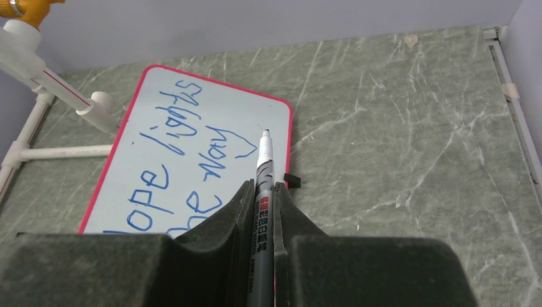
[request] Tell me if the surface at (x=31, y=41) is beyond 660 millimeters from the camera. True or false?
[reply] false
[request] Of the surface at (x=316, y=132) and the surface at (x=186, y=213), which sits deeper in the scene? Reply in plain English.
[reply] That's the surface at (x=316, y=132).
[request] depth from camera for the surface at (x=123, y=155)
Reply in plain English.
[reply] That's 411 millimeters.
[request] What's the length of the vector from the surface at (x=31, y=41) to the surface at (x=528, y=284)? Reply in plain English.
[reply] Around 750 millimeters.
